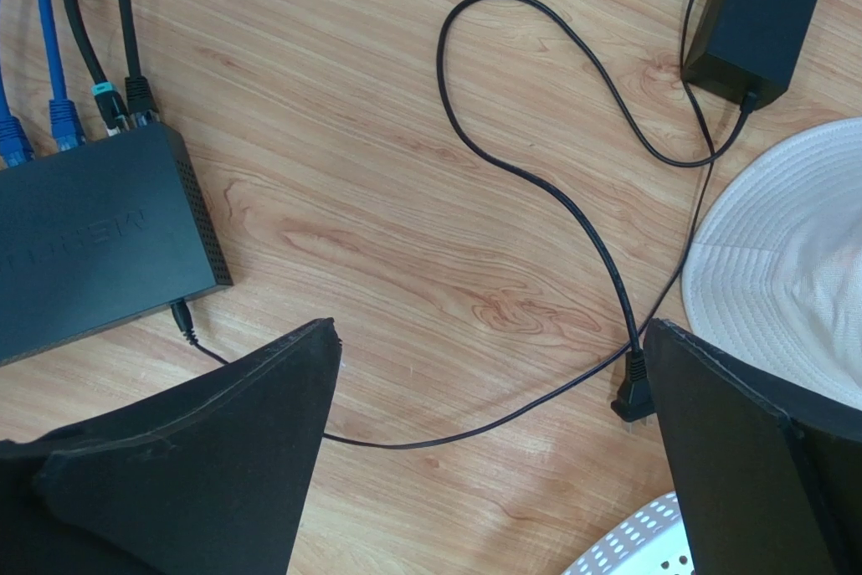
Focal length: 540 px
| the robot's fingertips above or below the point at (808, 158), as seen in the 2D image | Below. |
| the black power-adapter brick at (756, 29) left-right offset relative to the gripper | 16.1 cm right. |
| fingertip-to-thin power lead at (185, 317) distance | 23.6 cm. |
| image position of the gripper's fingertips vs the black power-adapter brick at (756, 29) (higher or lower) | Lower. |
